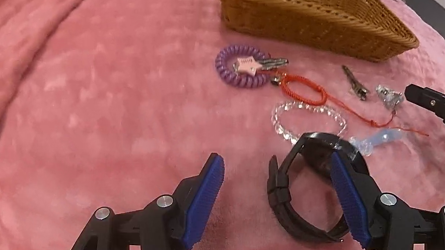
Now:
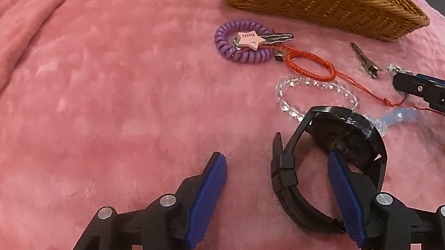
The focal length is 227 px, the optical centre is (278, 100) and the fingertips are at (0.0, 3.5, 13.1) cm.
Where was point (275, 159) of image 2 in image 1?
[271, 178]
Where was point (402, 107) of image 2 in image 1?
[388, 128]
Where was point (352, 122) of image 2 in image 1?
[339, 147]
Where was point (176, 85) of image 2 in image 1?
[181, 107]
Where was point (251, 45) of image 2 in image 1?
[249, 71]
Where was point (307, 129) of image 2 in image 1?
[300, 151]
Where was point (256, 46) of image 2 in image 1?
[253, 72]
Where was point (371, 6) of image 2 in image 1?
[362, 31]
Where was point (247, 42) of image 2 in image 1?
[245, 67]
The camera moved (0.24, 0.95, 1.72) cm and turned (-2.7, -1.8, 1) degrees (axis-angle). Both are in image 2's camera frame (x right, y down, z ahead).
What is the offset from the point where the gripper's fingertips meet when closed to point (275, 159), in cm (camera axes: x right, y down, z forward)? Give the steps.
Match in image 1: (271, 178)
Lens distortion: small
Corrected for the turn = (271, 178) rotated by (2.7, 1.8, -1) degrees = (279, 166)
Disparity in y = 166 − 159 = 7 px, too small to triangulate
Estimated depth ≈ 11.7 cm
Right of the camera = (x − centre x) × depth / focal length = (275 − 278) × 11.7 / 227 = -0.2 cm
Down from the camera = (y − centre y) × depth / focal length = (159 − 100) × 11.7 / 227 = 3.0 cm
Offset = (right, down, depth) − fingertips = (-0.2, 3.0, 11.7) − (0.0, 3.5, 13.1) = (-0.2, -0.5, -1.4) cm
Is that point where the fingertips would close? yes
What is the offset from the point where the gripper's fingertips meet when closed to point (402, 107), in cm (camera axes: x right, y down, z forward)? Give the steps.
Match in image 1: (388, 128)
Lens distortion: too large to triangulate
Estimated depth ≈ 18.6 cm
Right of the camera ≈ 11.4 cm
Down from the camera ≈ 0.7 cm
Offset = (right, down, depth) − fingertips = (11.4, 0.7, 18.6) − (0.0, 3.5, 13.1) = (11.4, -2.8, 5.5) cm
Is that point where the fingertips would close? no
